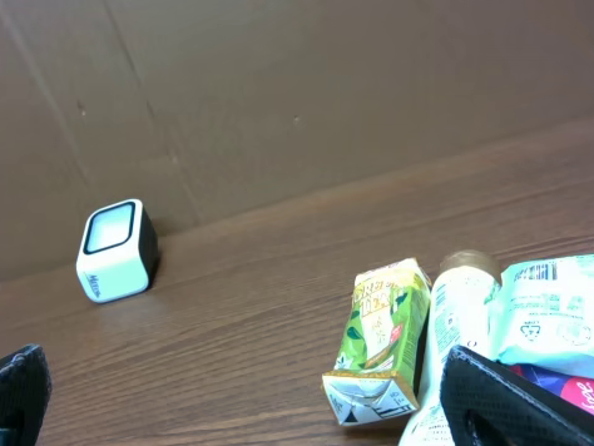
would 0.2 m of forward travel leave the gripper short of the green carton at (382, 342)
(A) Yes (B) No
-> B
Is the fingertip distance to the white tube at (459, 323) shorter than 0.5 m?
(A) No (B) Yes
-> B
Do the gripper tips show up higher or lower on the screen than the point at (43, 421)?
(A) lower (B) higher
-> B
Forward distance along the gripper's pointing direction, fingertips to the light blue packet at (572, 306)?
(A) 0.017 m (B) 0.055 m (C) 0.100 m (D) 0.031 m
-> C
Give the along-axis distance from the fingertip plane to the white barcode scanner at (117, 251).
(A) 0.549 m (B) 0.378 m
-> B
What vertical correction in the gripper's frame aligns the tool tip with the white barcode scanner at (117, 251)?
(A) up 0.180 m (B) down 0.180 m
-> B
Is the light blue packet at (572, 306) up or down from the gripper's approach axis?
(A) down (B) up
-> A
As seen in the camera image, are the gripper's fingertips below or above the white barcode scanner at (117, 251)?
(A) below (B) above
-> A
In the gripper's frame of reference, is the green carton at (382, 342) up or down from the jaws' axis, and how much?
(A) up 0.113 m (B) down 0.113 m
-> B
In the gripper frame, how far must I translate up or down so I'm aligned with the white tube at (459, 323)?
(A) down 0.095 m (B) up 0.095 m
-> A
